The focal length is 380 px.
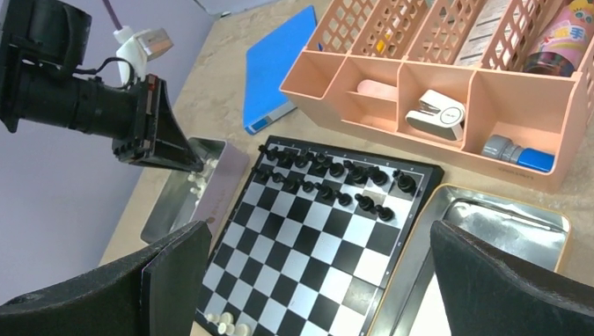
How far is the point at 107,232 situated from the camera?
0.802 meters

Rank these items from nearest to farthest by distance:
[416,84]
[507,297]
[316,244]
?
[507,297] < [416,84] < [316,244]

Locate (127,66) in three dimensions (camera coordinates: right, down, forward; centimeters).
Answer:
(-19.4, -11.6, 45.9)

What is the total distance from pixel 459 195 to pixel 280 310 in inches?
9.30

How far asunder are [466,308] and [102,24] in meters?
0.873

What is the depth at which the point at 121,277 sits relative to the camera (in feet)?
0.295

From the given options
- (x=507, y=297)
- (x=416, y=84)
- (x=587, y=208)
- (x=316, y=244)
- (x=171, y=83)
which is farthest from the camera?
(x=171, y=83)

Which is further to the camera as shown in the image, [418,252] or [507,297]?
[418,252]

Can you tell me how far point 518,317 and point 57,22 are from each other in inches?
17.57

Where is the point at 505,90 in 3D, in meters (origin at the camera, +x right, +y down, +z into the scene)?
(0.188, -0.070, 0.334)

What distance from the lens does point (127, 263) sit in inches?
3.94

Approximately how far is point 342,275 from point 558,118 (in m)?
0.257

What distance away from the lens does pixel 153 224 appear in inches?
25.05

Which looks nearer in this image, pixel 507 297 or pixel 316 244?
pixel 507 297

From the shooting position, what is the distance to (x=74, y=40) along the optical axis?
392 mm

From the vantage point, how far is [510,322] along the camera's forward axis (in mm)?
81

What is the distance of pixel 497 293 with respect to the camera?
0.088m

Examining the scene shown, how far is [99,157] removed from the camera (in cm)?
79.0

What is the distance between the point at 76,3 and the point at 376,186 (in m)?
0.685

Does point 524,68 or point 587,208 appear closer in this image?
point 587,208

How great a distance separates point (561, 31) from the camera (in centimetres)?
34.3

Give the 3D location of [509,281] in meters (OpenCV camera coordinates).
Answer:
(0.049, 0.026, 0.082)

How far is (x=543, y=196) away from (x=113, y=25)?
82.0 centimetres
